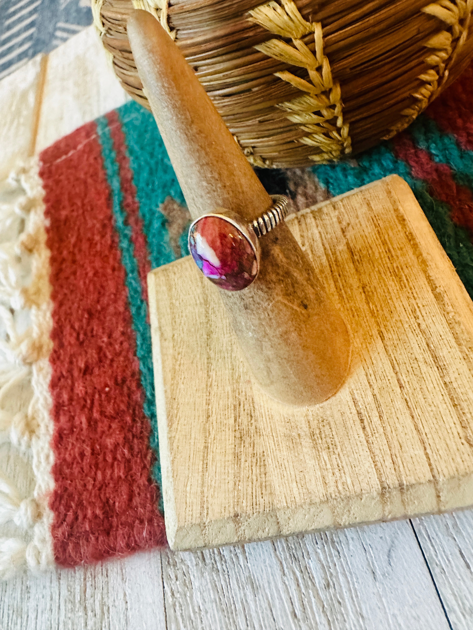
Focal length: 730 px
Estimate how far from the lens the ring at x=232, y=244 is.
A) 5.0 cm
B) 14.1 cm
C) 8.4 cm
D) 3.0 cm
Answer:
B
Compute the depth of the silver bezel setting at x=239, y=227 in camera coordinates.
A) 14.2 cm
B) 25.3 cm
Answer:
A
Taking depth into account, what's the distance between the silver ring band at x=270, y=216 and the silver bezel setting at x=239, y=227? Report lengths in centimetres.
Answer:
0.9 cm
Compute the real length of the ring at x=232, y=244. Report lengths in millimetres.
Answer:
22 mm
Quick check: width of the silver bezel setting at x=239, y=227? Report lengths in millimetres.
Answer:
12 mm
